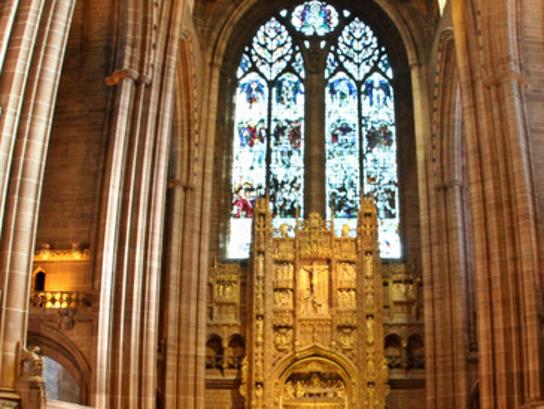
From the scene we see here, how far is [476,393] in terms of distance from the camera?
22057 millimetres

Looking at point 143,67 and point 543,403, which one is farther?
point 143,67

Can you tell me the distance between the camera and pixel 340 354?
2541 centimetres

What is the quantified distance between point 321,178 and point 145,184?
37.6 feet

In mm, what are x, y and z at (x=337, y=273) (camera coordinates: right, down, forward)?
(2625, 2814, 26730)

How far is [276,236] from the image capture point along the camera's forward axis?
2740cm

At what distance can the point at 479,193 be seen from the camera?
62.2ft

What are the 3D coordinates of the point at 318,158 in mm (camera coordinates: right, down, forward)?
(2061, -1809, 29996)

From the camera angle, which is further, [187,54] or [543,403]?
[187,54]

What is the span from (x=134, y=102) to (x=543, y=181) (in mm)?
11623

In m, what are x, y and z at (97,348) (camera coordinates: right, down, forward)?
(-4.19, 3.54, 16.53)

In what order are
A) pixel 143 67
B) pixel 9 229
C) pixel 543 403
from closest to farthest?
pixel 9 229 < pixel 543 403 < pixel 143 67

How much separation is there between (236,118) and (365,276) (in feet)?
30.7

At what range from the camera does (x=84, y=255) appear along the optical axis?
813 inches

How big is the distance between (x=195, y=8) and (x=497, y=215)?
650 inches

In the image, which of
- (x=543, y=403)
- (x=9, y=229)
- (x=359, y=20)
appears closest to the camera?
(x=9, y=229)

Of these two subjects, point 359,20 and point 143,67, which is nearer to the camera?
point 143,67

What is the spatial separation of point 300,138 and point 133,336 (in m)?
14.8

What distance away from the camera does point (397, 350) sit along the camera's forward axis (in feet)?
87.0

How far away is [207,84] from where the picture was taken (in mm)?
29258

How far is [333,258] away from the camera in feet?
88.2

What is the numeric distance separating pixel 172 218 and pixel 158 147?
585cm

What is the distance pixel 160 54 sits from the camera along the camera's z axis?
21.1m
